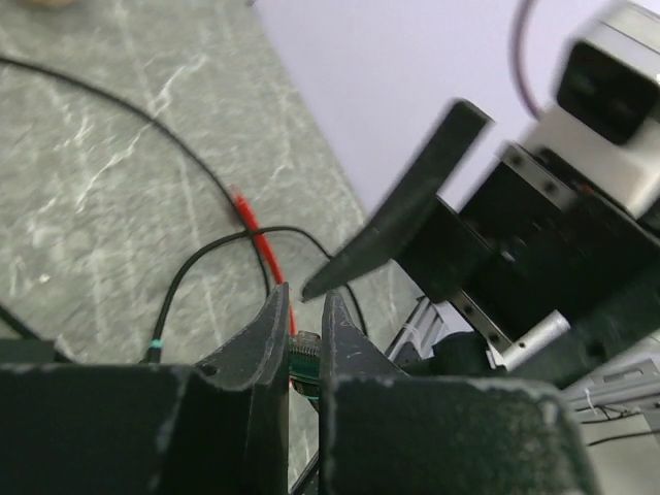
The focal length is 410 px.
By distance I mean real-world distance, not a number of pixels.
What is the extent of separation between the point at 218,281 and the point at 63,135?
18.7 cm

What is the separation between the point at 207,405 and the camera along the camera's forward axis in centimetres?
3.8

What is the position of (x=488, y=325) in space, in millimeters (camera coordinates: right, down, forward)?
(86, 41, 217)

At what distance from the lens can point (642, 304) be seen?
6.03 inches

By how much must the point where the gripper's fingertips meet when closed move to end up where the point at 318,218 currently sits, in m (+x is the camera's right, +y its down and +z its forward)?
(-0.010, -0.068, 0.484)

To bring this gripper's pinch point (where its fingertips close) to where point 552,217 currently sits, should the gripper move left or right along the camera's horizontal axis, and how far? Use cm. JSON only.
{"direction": "right", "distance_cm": 10.8}

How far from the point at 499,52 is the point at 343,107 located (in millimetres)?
295

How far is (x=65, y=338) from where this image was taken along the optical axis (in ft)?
0.906

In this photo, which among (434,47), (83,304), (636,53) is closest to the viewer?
(636,53)

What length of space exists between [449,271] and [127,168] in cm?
31.7

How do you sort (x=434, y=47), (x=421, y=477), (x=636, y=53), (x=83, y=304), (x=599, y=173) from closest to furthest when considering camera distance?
(x=421, y=477)
(x=636, y=53)
(x=599, y=173)
(x=83, y=304)
(x=434, y=47)

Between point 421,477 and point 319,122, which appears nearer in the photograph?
point 421,477

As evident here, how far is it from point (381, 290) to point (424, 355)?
140 millimetres

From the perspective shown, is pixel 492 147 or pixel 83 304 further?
pixel 492 147

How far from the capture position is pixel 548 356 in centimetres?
16.5

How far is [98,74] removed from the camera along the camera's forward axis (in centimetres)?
40.8

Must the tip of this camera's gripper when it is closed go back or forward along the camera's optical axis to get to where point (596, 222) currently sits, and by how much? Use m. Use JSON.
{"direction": "forward", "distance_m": 0.020}

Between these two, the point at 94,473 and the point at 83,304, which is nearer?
the point at 94,473

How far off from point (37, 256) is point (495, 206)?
1.000 ft

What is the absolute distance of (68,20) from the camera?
16.10 inches

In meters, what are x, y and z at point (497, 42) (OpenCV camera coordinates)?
(0.282, -0.346, 0.666)

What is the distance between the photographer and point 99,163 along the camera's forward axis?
361 millimetres

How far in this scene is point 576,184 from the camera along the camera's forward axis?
17.7 cm

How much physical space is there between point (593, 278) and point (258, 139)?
50.8cm

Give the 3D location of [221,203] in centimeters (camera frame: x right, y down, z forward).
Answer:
(-12.4, -5.4, 46.7)

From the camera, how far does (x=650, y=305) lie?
0.152 m

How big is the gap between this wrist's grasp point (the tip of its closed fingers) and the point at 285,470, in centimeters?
8.1
